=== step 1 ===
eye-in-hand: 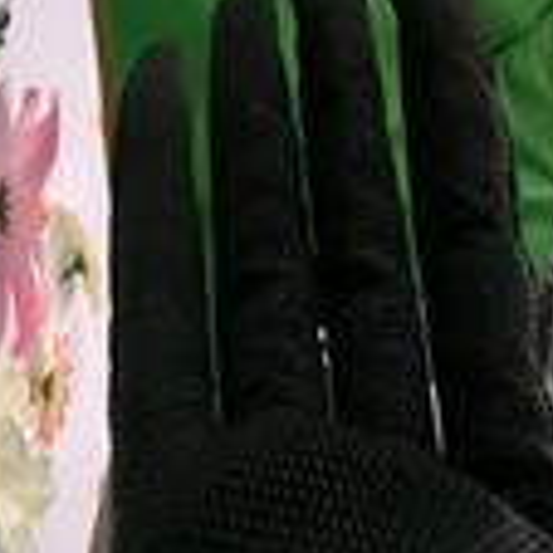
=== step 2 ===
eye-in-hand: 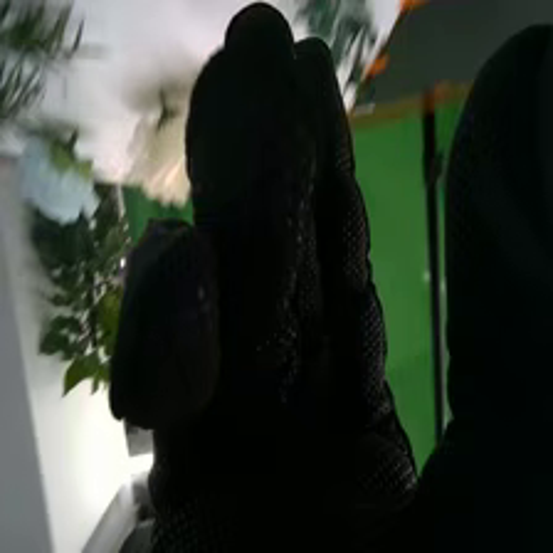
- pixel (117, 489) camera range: 308.5 centimeters
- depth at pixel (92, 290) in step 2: 271.0 centimeters
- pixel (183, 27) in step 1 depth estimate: 140.8 centimeters
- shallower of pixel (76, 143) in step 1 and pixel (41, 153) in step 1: Pixel (41, 153) in step 1
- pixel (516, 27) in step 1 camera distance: 146.0 centimeters
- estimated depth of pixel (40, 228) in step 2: 249.3 centimeters
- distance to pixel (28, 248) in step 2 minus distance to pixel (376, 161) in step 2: 104.0 centimeters
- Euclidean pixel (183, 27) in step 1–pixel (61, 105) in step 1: 107.9 centimeters
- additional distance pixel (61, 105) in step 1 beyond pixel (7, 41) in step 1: 7.0 centimeters
